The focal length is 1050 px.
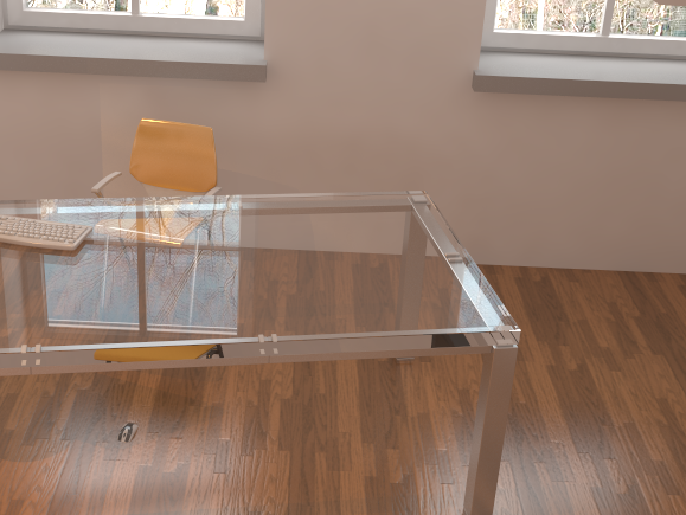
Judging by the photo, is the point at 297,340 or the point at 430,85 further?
the point at 430,85

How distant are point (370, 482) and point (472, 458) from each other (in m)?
0.41

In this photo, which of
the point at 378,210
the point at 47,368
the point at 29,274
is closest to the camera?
the point at 47,368

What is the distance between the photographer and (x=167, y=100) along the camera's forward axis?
4903 mm

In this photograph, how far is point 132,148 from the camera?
501 centimetres

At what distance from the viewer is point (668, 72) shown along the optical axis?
5.00 metres

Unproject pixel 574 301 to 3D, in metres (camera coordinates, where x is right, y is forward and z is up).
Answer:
(1.09, 5.04, -0.21)

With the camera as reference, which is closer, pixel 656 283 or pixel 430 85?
pixel 430 85

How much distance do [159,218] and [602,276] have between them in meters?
2.46

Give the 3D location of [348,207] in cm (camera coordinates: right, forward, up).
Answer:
(2, 400, 19)

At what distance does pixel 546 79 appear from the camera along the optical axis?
190 inches

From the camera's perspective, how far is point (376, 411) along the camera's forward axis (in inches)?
162

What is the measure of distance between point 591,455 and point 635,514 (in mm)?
332

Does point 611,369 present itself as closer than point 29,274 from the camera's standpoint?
No

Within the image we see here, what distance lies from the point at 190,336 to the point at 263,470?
0.86 meters

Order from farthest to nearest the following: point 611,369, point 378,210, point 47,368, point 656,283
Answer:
point 656,283 → point 611,369 → point 378,210 → point 47,368

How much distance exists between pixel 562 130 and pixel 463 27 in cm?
70

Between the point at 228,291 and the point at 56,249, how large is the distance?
649 millimetres

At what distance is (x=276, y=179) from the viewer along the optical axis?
16.7 feet

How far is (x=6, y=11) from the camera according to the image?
5043 mm

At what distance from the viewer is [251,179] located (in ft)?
16.7

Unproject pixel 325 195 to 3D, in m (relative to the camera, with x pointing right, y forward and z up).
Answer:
(-0.07, 4.09, 0.24)

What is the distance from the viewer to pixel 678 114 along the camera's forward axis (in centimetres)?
499
